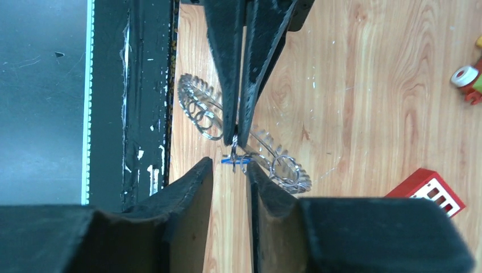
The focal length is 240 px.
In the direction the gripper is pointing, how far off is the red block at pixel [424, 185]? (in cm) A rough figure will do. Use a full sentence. Moving straight along its axis, the tool tip reaches the level of the red block at pixel [424, 185] after 8cm.
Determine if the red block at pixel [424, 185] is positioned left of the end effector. no
